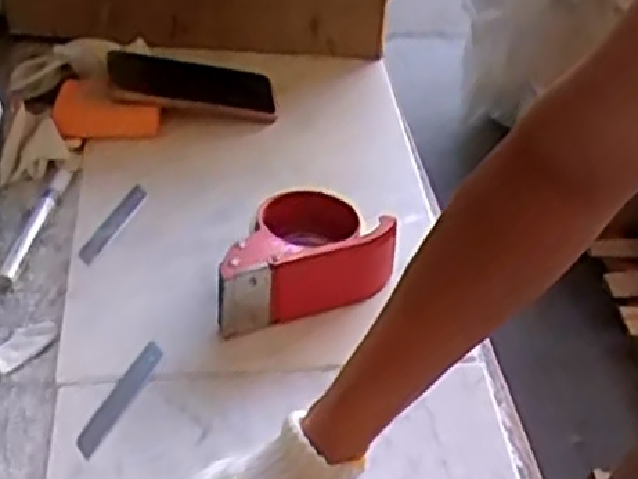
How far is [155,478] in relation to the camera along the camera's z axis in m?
0.583

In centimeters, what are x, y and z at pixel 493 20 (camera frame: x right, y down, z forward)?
(36.5, -45.9, 194.3)

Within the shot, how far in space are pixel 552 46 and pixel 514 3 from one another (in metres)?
0.122

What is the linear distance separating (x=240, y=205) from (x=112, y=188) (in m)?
0.111

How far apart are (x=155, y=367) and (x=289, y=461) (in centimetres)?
19.9

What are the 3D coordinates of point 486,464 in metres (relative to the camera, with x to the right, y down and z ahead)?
(0.112, 0.150, 0.610)

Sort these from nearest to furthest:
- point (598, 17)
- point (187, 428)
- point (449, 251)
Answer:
point (449, 251)
point (187, 428)
point (598, 17)

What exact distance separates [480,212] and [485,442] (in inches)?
8.92

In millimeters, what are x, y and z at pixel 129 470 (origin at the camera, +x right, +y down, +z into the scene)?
(-121, 148, 582)

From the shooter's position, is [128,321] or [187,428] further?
[128,321]

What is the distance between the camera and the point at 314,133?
0.886 m

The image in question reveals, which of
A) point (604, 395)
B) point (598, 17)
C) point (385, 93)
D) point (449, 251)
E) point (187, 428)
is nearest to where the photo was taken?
point (449, 251)

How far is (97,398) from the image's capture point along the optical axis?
0.625 meters

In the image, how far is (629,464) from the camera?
45.16 inches

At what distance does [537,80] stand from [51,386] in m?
1.412

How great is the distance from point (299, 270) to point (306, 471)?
214 millimetres

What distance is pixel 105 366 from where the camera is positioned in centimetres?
64.3

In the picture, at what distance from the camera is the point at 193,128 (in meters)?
0.853

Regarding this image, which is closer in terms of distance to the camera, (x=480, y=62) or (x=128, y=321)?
(x=128, y=321)

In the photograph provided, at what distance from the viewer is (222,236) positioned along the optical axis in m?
0.756

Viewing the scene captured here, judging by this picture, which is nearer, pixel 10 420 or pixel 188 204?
pixel 10 420

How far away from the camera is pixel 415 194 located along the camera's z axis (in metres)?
0.873

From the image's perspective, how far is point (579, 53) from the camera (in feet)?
5.952
